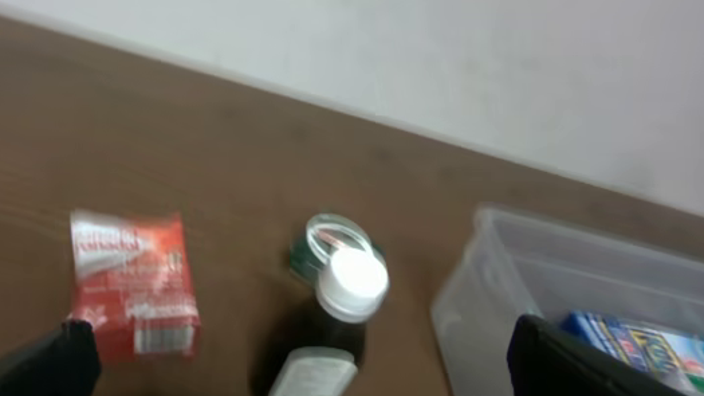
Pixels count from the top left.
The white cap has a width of 30 mm.
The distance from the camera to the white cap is 198 mm.
